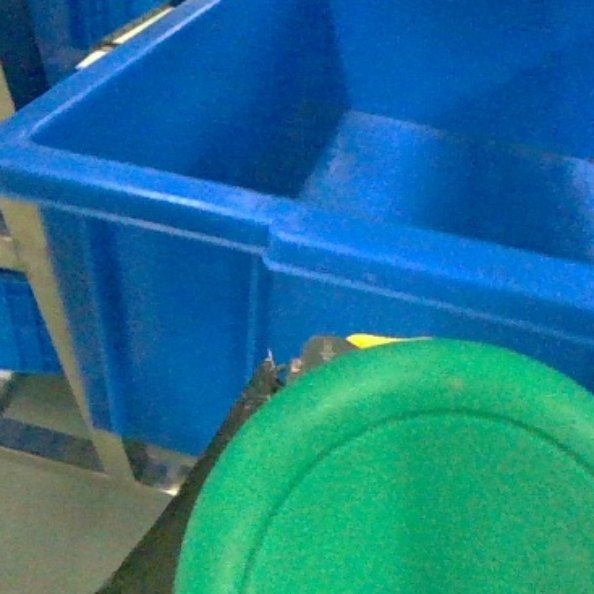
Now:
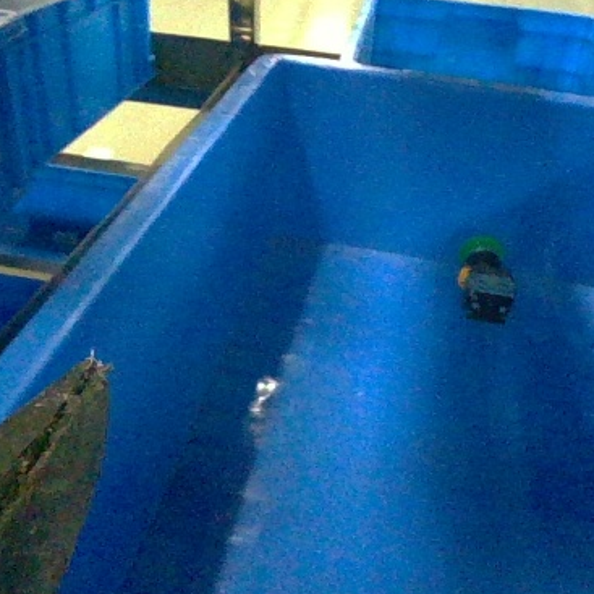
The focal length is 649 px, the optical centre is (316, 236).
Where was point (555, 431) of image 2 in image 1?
[529, 247]
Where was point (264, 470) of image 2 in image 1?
hidden
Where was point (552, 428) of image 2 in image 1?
[526, 245]
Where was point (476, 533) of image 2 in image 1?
hidden
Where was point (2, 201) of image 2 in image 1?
[68, 57]
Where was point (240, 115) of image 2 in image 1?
out of view
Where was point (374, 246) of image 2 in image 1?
[389, 114]
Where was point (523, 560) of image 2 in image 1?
hidden
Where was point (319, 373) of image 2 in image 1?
[333, 194]
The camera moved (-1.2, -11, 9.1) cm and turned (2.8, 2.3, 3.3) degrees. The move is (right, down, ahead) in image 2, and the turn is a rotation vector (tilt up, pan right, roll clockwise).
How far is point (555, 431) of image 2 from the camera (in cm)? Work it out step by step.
Same point in image 1: (529, 247)
Lens distortion: small
With the camera's turn undone = (529, 247) rotated by (-2.8, -2.3, -3.3) degrees = (502, 267)
Disparity in y = 267 − 431 = -164 px
Pixels from centre = 267 − 236 = 31 px
Depth = (focal length × move down − pixels from centre × move ahead) ÷ disparity = (649 × (-11) − 31 × 9.1) ÷ (-164) = (-7139 − 282.1) ÷ (-164) = -7421.1 ÷ (-164) = 45.3 cm
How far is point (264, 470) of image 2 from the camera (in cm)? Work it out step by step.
Same point in image 1: hidden, so can't triangulate
Depth ≈ 40.0 cm
